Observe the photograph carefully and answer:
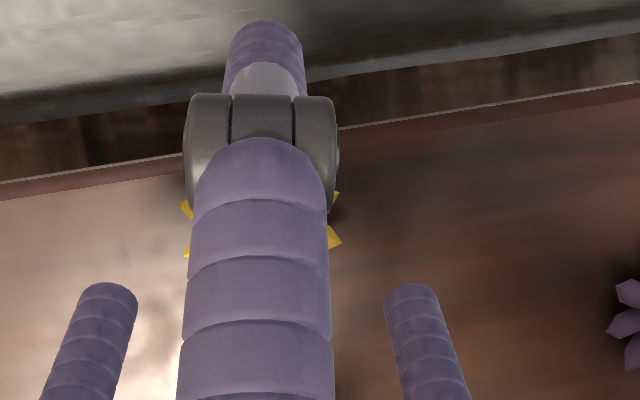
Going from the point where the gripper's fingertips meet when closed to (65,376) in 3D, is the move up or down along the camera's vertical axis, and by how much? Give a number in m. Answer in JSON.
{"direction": "down", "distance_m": 0.023}

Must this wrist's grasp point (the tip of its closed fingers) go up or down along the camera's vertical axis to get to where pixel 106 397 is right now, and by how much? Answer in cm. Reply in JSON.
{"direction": "down", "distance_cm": 2.8}

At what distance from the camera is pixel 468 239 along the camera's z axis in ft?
0.676

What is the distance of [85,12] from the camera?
0.202 meters

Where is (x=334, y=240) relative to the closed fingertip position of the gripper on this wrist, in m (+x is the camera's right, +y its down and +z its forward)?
(0.017, 0.001, 0.058)

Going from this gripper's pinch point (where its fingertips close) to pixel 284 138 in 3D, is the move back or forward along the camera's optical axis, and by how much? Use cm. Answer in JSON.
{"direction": "back", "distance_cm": 6.9}

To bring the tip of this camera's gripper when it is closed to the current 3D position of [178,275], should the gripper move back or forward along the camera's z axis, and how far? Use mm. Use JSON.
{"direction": "forward", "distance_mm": 69}

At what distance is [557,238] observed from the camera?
20.9 cm

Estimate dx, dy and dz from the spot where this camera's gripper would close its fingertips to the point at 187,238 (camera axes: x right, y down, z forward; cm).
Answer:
(-3.1, 0.1, 6.7)

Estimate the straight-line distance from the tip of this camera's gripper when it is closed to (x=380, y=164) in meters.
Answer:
0.079

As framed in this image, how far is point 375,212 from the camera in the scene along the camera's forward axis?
0.663ft

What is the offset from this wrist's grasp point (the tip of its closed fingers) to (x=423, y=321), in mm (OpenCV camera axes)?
(36, 16, 7)

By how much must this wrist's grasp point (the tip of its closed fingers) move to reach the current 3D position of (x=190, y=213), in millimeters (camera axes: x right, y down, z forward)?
(-27, -8, 53)

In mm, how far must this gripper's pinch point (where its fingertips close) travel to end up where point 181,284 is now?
79

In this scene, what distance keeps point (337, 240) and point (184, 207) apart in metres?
0.049

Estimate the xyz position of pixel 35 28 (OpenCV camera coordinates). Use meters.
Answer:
(-0.097, -0.059, 0.205)

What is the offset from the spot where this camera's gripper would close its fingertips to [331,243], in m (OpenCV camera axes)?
(0.016, 0.002, 0.058)

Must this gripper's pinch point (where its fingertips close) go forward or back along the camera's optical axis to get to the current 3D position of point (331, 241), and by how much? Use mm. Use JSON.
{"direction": "forward", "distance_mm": 57}
